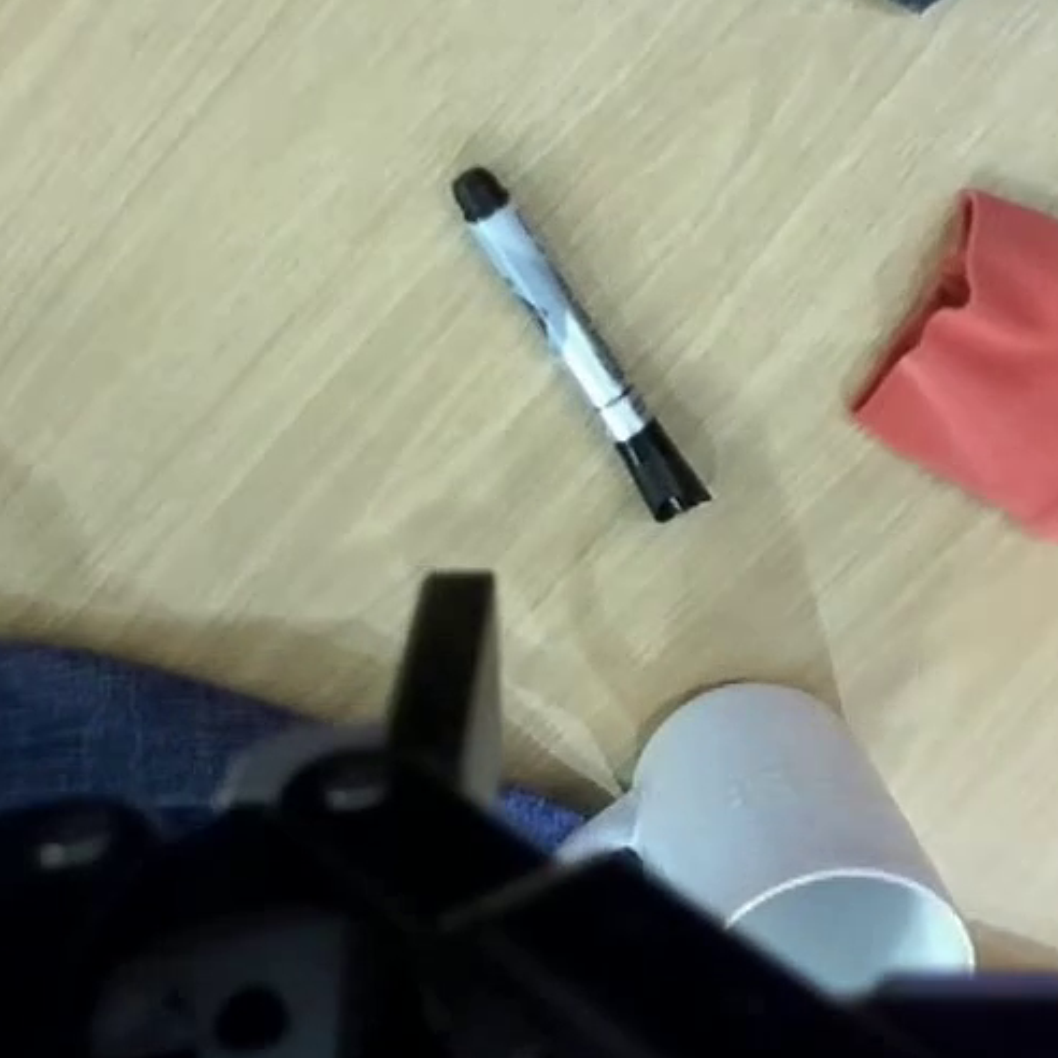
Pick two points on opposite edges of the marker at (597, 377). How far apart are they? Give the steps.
True size ≈ 13.1 cm
Edges: (464, 173), (684, 510)
Apparent size = √((684 − 464)² + (510 − 173)²) = 402 px
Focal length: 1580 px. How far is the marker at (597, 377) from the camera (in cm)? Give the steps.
Depth = focal length × true size ÷ apparent size = 1580 × 13.1 ÷ 402 = 51.5 cm
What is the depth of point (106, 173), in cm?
46.9
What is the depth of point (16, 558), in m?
0.506
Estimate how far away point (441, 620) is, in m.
0.145
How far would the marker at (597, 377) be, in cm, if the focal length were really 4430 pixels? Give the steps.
Depth = focal length × true size ÷ apparent size = 4430 × 13.1 ÷ 402 = 144.4 cm
